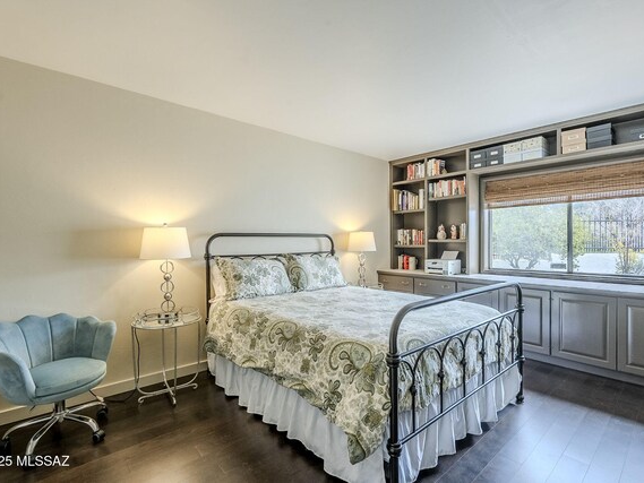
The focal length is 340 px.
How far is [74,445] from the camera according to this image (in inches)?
87.9

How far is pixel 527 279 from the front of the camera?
12.4 feet

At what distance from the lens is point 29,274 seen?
2.60m

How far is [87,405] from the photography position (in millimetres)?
2435

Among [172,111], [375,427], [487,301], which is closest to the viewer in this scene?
[375,427]

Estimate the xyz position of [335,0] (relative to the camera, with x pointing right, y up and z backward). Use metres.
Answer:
(0.08, 1.29, -1.80)

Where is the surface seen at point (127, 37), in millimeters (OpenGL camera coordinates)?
(-1238, 1300, -2203)

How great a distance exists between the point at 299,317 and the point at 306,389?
1.77 ft

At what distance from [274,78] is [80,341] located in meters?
2.47

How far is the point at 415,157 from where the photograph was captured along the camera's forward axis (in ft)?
16.5

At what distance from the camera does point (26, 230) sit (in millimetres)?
2580

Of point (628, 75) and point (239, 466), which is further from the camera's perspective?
point (628, 75)

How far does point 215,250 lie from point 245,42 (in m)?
2.00

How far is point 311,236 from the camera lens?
4323 millimetres

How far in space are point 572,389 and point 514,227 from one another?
2046 millimetres

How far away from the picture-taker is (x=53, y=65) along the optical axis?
2.60m

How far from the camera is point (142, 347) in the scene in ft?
10.2

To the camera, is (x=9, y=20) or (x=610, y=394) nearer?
(x=9, y=20)

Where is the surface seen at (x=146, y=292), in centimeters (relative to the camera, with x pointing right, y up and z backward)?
(-158, -46, -312)

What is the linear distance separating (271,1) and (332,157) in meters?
2.76

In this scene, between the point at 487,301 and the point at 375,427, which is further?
the point at 487,301

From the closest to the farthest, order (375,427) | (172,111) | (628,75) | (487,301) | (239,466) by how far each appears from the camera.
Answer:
1. (375,427)
2. (239,466)
3. (628,75)
4. (172,111)
5. (487,301)

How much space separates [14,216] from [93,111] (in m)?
1.00
